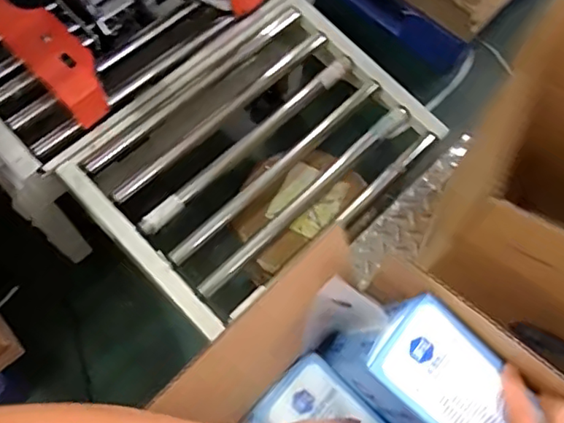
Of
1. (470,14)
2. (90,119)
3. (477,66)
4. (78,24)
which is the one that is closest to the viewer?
(90,119)

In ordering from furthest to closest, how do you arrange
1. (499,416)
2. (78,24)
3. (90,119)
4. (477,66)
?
(477,66), (78,24), (90,119), (499,416)

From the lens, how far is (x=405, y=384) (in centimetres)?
47.7

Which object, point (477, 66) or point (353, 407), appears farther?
point (477, 66)

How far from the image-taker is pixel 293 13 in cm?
109.8

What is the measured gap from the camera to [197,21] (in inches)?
43.26

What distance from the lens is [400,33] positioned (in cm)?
153.1

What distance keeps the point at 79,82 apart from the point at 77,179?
6.33 inches

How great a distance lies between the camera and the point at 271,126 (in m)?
1.032

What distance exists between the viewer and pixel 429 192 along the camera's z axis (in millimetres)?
985

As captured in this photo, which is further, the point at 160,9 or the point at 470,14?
the point at 470,14

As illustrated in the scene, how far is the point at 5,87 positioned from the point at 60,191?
0.212 m

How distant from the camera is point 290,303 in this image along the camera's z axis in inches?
19.79

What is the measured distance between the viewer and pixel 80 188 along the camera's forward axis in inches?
37.02

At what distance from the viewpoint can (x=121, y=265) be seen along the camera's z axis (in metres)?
1.356

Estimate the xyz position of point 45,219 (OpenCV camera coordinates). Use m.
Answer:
(-0.465, 0.017, 1.103)

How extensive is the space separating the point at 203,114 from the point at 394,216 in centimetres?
39.5

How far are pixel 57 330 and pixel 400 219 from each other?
2.830 feet

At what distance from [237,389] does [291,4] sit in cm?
80.9

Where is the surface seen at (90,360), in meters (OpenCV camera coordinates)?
(-0.448, 0.348, 1.312)

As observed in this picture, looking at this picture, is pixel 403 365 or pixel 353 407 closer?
pixel 403 365

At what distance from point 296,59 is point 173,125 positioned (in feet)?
0.895

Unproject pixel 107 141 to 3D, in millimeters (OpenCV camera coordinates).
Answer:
(-311, -126, 999)
